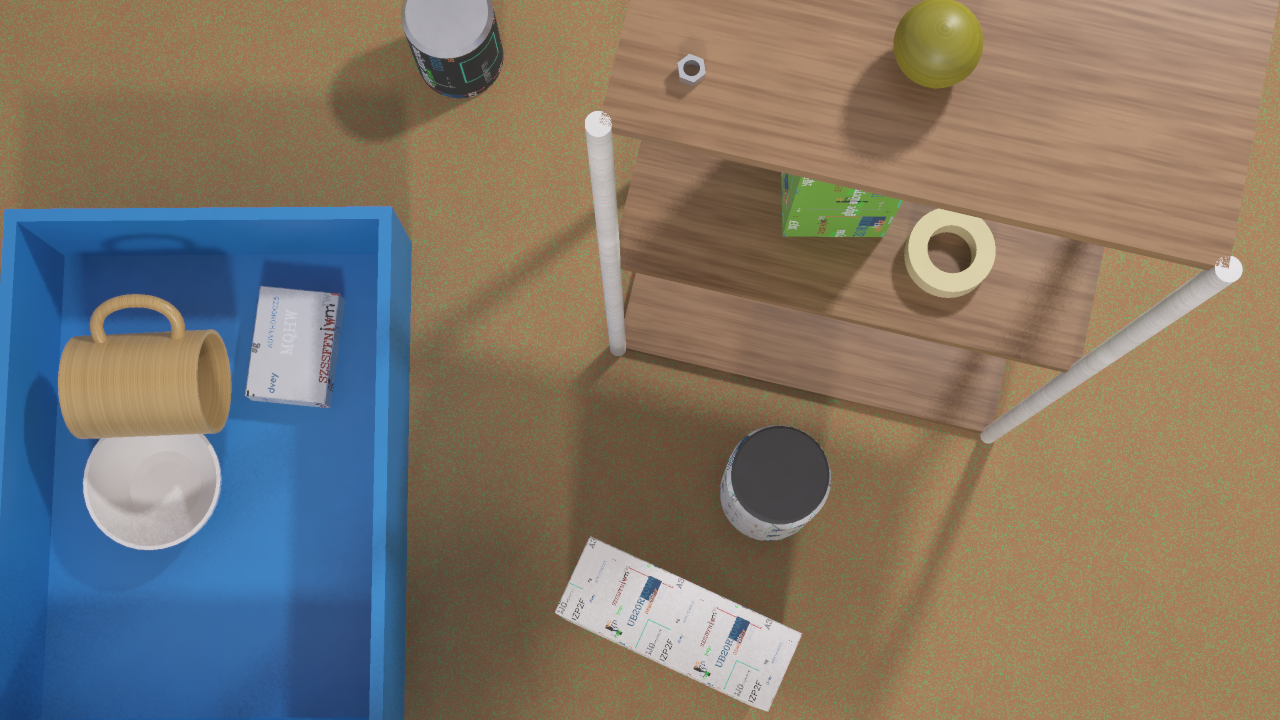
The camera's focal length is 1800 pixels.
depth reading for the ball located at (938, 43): 2.8ft.
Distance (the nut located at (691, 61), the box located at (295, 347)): 2.2ft.
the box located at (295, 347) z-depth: 4.8ft.
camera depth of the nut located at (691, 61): 2.9ft.
